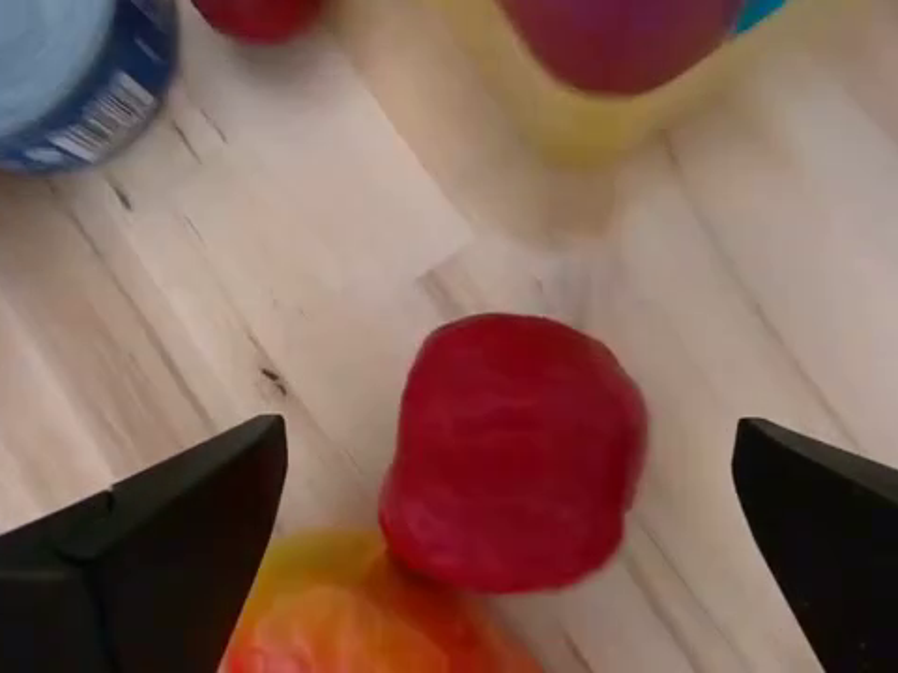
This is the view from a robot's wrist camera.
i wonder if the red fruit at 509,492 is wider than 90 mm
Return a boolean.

False

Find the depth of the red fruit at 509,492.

119 mm.

